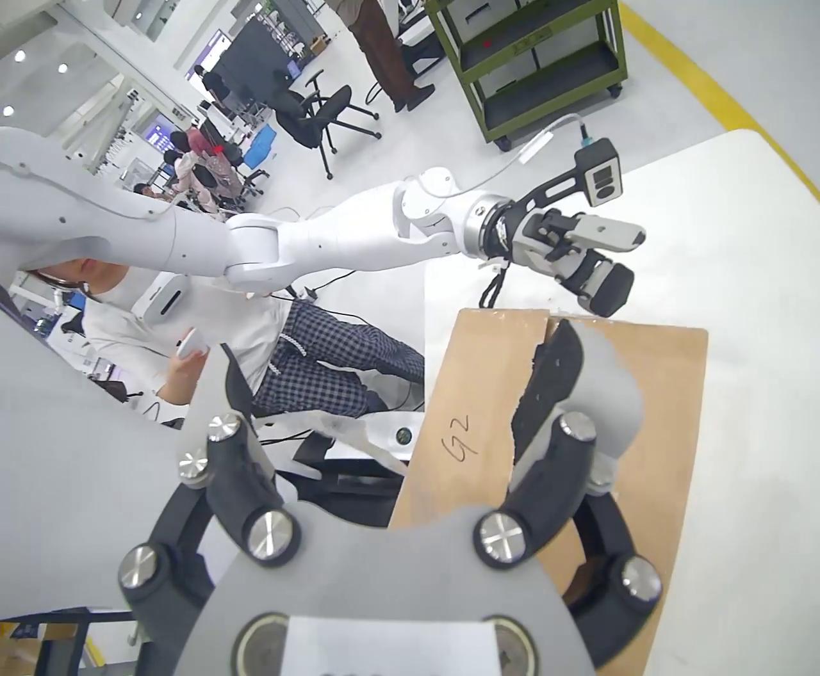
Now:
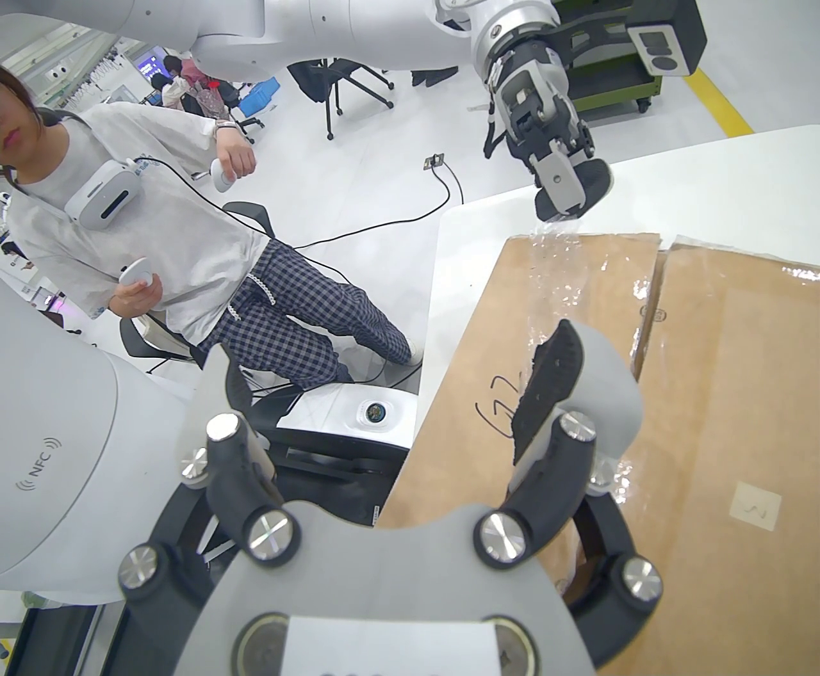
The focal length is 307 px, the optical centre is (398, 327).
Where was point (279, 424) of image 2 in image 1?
[327, 455]
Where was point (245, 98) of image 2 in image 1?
[247, 153]
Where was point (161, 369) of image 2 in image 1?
hidden
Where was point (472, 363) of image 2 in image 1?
[438, 416]
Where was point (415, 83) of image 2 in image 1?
[398, 108]
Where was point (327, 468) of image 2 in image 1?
[375, 488]
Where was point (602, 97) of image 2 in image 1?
[573, 94]
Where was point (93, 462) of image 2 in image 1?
hidden
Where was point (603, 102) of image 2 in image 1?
[577, 96]
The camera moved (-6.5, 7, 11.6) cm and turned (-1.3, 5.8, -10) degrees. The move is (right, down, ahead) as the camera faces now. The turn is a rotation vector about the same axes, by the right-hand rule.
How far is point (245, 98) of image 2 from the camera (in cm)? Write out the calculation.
In image 1: (247, 153)
Lens distortion: too large to triangulate
Estimated depth ≈ 352.4 cm
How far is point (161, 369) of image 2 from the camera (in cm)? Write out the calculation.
In image 1: hidden, so can't triangulate
Estimated depth ≈ 171.2 cm
